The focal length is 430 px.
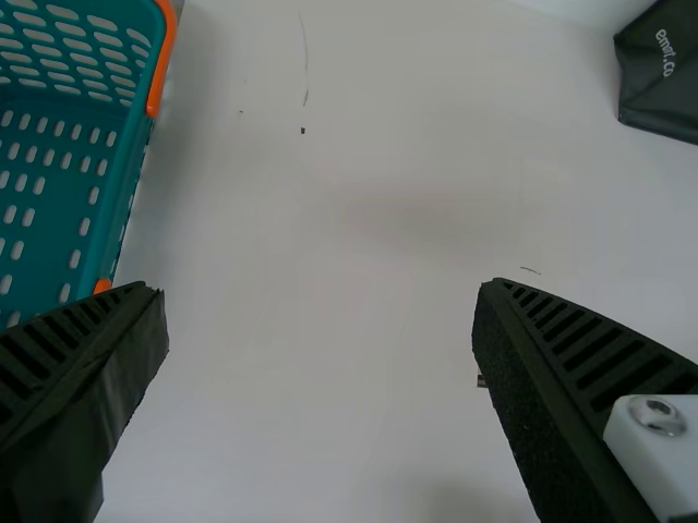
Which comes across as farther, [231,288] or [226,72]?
[226,72]

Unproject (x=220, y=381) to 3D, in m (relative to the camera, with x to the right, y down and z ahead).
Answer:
(-0.100, 0.100, 0.332)

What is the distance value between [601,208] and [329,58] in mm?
324

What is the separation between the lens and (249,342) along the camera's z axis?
343 mm

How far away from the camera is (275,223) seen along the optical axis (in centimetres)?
37.0

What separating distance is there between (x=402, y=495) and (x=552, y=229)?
0.288 metres

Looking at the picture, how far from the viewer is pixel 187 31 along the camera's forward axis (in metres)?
0.399

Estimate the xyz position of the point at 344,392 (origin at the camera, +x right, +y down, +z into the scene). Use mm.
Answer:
(-4, 114, 350)

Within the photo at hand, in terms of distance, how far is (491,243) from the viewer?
411 millimetres

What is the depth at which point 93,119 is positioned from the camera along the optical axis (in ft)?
1.584

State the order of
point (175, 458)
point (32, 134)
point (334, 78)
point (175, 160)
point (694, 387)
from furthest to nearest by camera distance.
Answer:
point (32, 134) > point (334, 78) > point (175, 160) > point (175, 458) > point (694, 387)

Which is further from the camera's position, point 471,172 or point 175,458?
point 471,172

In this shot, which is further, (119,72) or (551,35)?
(551,35)

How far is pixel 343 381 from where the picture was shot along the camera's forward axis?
1.153 ft

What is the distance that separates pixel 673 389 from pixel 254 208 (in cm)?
33.4

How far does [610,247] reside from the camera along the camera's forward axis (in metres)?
0.440

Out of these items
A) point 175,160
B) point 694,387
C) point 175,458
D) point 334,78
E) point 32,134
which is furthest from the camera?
point 32,134

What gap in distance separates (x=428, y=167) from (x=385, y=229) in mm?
80

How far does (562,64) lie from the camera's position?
19.05 inches

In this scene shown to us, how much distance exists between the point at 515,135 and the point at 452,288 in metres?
0.185

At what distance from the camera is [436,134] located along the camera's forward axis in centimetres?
42.6

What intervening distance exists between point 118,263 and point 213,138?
133 mm

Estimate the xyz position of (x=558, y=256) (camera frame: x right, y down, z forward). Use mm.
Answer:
(210, 2, 424)
